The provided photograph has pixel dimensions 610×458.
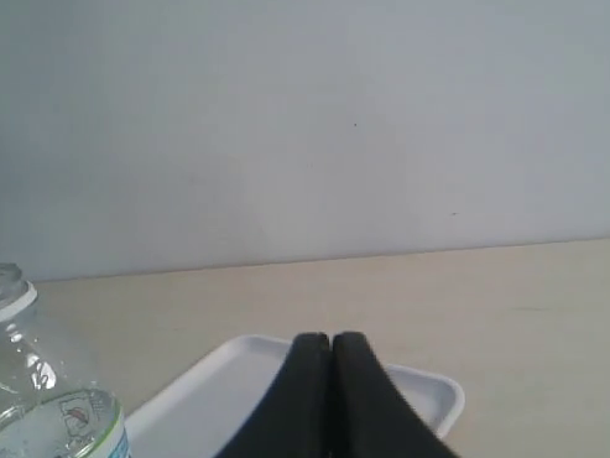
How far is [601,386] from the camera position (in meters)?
0.439

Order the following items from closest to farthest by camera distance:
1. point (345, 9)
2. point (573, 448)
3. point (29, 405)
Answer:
point (29, 405) < point (573, 448) < point (345, 9)

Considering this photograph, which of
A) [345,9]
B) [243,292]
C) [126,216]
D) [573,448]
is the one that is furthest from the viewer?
[126,216]

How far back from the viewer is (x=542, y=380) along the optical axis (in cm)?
45.9

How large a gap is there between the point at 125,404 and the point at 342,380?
1.699 ft

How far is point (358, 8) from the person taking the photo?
63.5cm

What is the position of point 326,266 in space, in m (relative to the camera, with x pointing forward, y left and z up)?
(0.743, -0.026, -0.046)

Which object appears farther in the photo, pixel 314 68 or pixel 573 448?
pixel 314 68

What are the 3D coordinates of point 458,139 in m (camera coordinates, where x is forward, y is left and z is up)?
(0.663, -0.169, 0.099)

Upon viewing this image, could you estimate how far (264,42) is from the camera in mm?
688

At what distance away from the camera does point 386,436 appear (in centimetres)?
8.1

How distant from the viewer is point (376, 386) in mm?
94

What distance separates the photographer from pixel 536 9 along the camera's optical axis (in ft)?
1.903

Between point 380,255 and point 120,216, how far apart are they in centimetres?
37.8

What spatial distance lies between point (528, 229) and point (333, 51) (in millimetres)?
296

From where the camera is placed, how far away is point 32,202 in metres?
0.920

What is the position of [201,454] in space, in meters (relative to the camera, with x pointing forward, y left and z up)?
(0.476, 0.079, -0.172)

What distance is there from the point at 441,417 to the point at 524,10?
1.289 feet

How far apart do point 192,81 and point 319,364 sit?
68.5cm

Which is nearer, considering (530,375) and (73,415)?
(73,415)

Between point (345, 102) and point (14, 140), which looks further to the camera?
point (14, 140)

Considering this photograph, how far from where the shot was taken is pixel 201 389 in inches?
21.92

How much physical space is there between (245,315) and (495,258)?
0.280m
